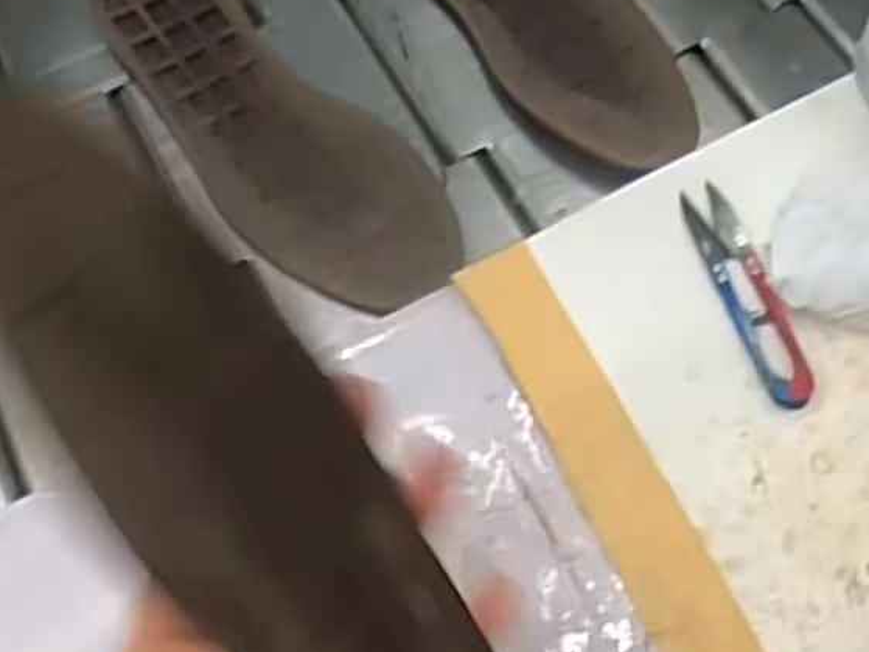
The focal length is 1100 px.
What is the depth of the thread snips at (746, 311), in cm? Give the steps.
Edges: (683, 192), (789, 411)
Physical size ≈ 9.8 cm
Size in the image = √((789 − 683)² + (411 − 192)²) = 243 px
Depth = focal length × physical size / size in the image = 1100 × 9.8 / 243 = 44.4 cm
